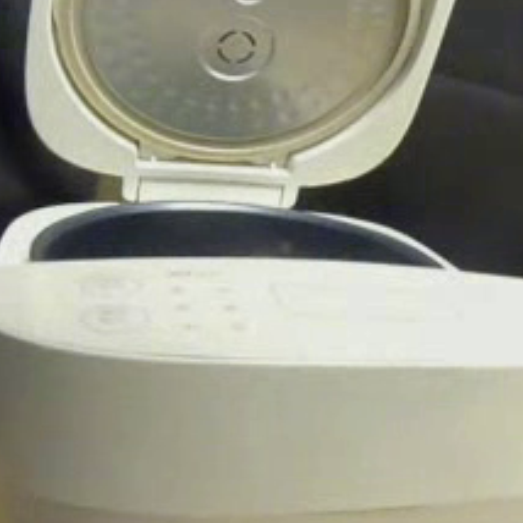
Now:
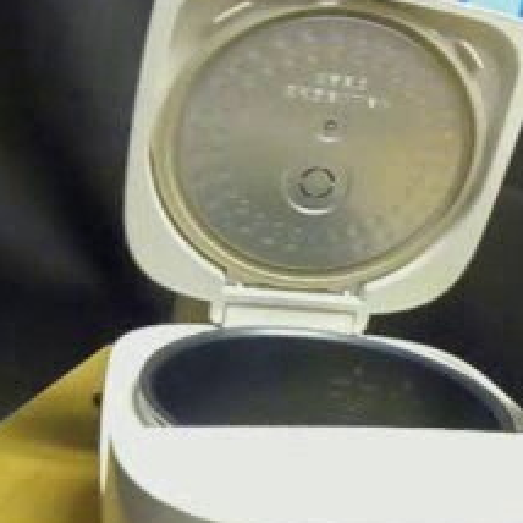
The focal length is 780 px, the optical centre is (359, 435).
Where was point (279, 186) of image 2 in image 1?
[195, 53]
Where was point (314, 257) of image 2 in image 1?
[235, 127]
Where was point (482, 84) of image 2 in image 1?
out of view
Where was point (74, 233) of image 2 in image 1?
out of view
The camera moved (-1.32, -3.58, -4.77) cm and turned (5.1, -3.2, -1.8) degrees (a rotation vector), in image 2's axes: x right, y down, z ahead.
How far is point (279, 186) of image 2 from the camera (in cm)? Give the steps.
Same point in image 1: (195, 53)
Lens distortion: too large to triangulate
Depth: about 45.2 cm
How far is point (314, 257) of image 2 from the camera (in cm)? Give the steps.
Same point in image 1: (235, 127)
Lens distortion: too large to triangulate
Depth: about 48.4 cm
